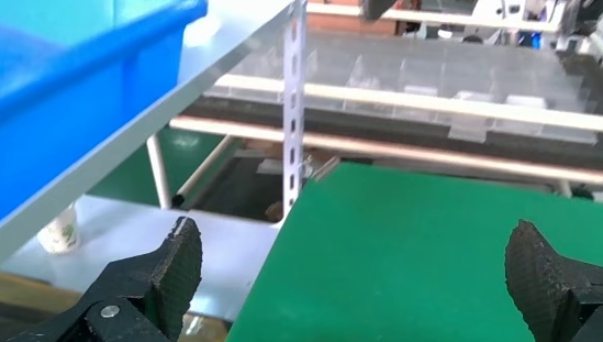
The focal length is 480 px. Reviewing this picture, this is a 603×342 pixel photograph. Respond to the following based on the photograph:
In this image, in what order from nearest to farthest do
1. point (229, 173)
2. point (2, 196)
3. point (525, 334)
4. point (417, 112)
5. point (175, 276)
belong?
point (175, 276) → point (2, 196) → point (525, 334) → point (417, 112) → point (229, 173)

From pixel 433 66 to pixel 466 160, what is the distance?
323 millimetres

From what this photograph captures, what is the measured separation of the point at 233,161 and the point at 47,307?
1091 millimetres

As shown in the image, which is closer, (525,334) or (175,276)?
(175,276)

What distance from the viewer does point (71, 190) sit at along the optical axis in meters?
0.27

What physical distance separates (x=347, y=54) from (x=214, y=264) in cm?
65.1

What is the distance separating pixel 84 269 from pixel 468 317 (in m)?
0.63

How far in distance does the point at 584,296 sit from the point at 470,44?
132.7 cm

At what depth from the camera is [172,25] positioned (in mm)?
306

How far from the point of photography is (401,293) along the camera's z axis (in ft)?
1.98

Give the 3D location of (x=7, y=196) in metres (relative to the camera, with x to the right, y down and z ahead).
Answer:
(-0.133, 0.012, 0.223)

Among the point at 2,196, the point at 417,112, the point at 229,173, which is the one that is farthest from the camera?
the point at 229,173

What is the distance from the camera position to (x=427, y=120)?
3.187 feet

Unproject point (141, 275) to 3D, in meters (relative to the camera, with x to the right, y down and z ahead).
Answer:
(-0.041, 0.027, 0.123)

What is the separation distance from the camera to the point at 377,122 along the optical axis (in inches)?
38.34

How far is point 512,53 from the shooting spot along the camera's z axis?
1.26m

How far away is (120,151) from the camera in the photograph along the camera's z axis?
0.997ft

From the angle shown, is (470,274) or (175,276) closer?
(175,276)

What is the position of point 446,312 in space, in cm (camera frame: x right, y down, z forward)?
(18.1, 17.7, 57.4)

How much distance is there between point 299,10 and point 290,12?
0.072 ft

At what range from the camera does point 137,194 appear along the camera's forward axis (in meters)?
1.67

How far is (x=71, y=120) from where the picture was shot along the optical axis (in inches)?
9.98

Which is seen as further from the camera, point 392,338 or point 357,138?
point 357,138
